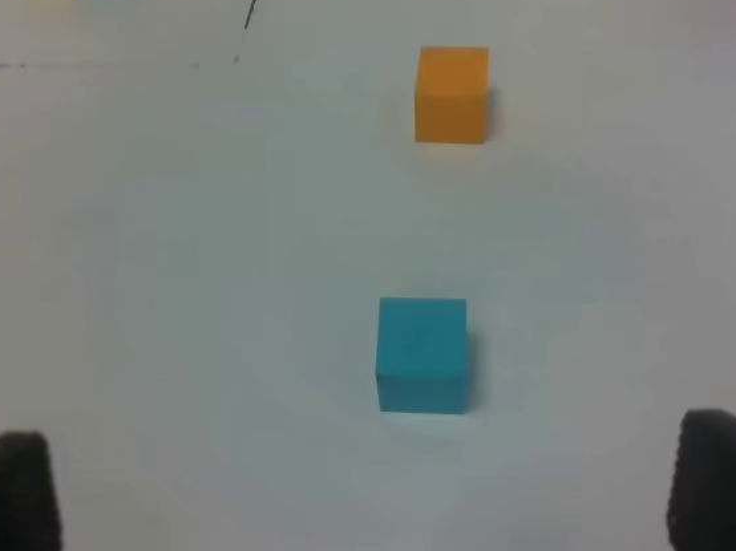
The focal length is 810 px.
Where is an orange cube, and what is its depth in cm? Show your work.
Location: (453, 96)
Endpoints: (451, 47), (451, 142)
Size in the image = 142 - 47 = 95 px
True size ~ 5.5 cm
Distance from the camera = focal length * true size / size in the image = 810 * 5.5 / 95 = 46.9 cm
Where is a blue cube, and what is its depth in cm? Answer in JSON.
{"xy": [420, 353], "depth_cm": 35.8}
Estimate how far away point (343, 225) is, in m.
0.456
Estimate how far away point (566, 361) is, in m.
0.395
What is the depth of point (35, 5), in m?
0.601
